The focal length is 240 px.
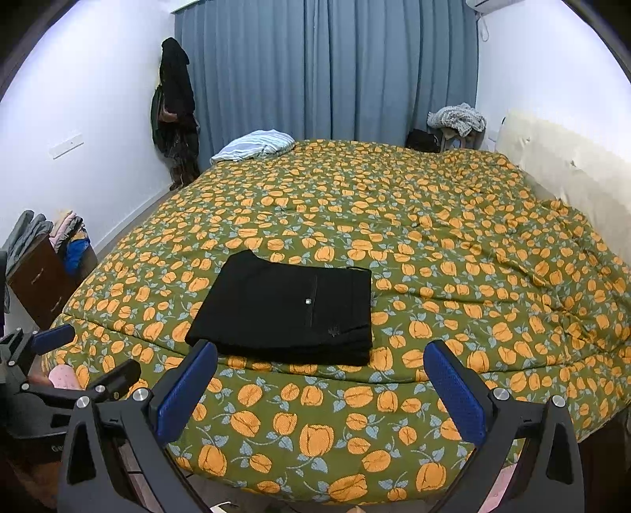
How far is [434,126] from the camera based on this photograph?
1.88 metres

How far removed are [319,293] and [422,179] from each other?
2.821 ft

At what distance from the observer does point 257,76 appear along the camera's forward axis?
1.79 m

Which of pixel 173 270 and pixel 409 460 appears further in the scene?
pixel 173 270

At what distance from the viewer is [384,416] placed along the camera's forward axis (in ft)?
0.98

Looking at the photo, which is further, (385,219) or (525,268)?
(385,219)

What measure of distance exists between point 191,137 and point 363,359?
103.12 inches

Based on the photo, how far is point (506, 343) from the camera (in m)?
0.36

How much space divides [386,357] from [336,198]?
63.6 cm

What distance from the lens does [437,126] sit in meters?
1.84

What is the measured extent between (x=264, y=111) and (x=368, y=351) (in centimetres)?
251.2

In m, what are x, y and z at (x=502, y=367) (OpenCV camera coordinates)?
(0.337, 0.179, 0.323)

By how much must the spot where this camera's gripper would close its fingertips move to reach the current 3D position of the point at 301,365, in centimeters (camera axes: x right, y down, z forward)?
(-2.9, 11.6, 23.8)

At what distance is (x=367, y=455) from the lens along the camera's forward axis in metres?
0.25

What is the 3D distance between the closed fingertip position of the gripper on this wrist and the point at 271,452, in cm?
25.0

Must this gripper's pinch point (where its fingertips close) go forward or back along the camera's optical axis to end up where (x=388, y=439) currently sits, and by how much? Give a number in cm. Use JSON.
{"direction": "forward", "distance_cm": 13.9}

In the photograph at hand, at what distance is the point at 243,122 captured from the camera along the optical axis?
213.5cm

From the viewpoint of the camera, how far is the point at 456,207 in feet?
2.61

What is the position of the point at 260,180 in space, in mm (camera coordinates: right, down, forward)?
(-253, -386, 975)

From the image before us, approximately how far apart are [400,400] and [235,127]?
2741mm

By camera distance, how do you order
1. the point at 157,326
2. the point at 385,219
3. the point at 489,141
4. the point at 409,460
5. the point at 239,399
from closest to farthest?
the point at 409,460 → the point at 239,399 → the point at 157,326 → the point at 385,219 → the point at 489,141

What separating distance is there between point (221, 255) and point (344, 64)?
2.23 meters

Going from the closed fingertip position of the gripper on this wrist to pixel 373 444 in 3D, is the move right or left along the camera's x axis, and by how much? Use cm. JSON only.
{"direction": "right", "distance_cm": 7.3}

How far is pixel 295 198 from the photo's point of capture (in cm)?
83.2

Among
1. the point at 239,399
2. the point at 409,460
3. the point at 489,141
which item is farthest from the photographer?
the point at 489,141

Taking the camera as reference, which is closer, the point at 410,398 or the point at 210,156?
the point at 410,398

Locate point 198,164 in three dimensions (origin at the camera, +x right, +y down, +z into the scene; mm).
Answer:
(-1431, -1257, 2415)
